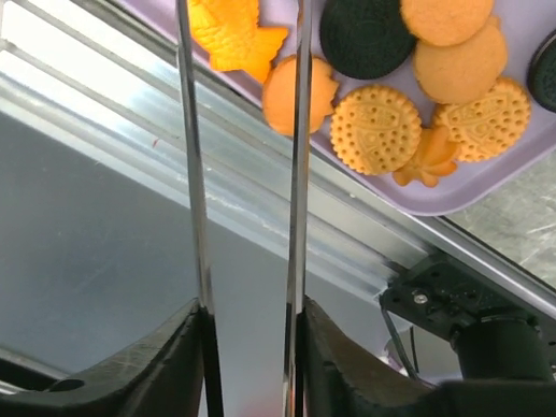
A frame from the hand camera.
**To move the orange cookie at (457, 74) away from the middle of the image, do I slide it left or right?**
right

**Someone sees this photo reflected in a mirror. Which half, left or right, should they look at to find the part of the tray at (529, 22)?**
left

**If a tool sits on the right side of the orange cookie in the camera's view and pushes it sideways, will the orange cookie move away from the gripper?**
no

